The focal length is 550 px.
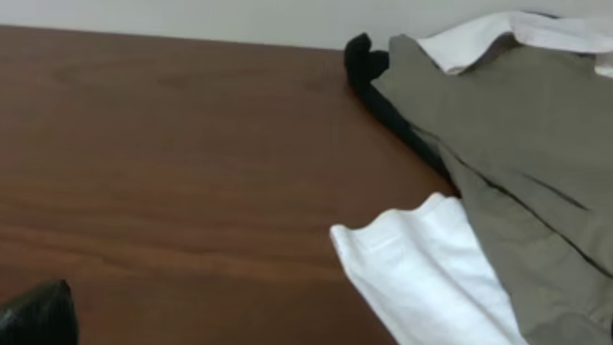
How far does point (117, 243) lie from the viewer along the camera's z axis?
1.130ft

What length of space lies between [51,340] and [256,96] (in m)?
0.424

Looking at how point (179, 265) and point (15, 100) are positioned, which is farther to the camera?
point (15, 100)

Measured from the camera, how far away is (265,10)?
584 millimetres

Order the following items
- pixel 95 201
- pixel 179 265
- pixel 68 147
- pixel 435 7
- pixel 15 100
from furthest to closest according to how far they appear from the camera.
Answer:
pixel 435 7 > pixel 15 100 > pixel 68 147 > pixel 95 201 > pixel 179 265

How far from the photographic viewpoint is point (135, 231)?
1.160 feet

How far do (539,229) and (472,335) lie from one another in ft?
0.287

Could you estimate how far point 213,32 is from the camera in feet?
1.978

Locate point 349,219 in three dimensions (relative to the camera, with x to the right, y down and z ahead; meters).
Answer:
(0.030, 0.031, 0.374)

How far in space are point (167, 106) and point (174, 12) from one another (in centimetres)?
16.3

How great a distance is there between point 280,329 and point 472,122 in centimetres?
25.4

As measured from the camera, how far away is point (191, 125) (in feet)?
1.506

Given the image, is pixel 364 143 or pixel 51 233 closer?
pixel 51 233

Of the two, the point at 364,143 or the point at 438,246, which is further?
the point at 364,143

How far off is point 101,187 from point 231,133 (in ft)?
0.365

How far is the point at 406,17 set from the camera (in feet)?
1.897

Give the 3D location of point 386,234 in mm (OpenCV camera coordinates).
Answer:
(53, 40, 361)

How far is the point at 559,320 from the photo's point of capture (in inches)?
11.89

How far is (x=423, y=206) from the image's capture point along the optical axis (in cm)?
38.5

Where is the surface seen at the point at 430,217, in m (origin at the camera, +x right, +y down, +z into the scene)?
(0.085, 0.031, 0.375)

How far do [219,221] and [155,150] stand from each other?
97 mm

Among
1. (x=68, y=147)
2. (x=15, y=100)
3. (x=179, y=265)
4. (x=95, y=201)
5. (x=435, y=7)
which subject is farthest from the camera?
(x=435, y=7)

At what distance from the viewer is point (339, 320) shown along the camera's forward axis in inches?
12.07
